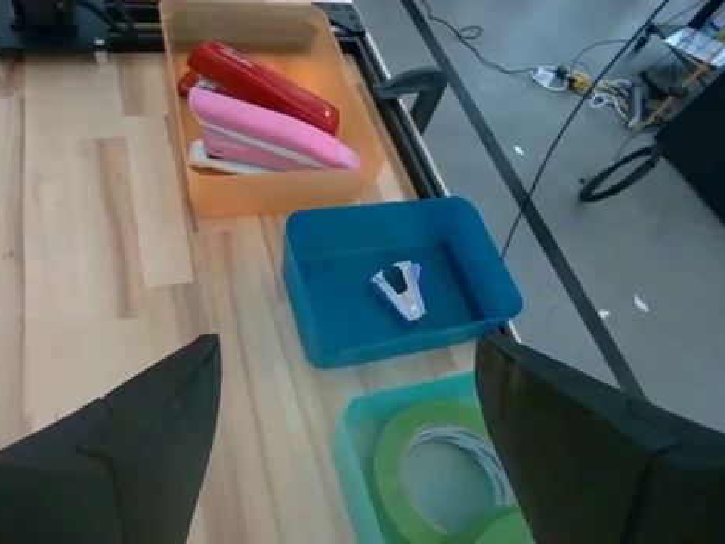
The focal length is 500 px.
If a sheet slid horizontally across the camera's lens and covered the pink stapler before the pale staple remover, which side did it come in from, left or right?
Left.

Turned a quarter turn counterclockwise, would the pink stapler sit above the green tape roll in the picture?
No.

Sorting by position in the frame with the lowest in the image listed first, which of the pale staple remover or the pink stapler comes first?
The pale staple remover.

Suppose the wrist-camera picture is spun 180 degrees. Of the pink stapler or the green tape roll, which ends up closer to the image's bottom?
The pink stapler.

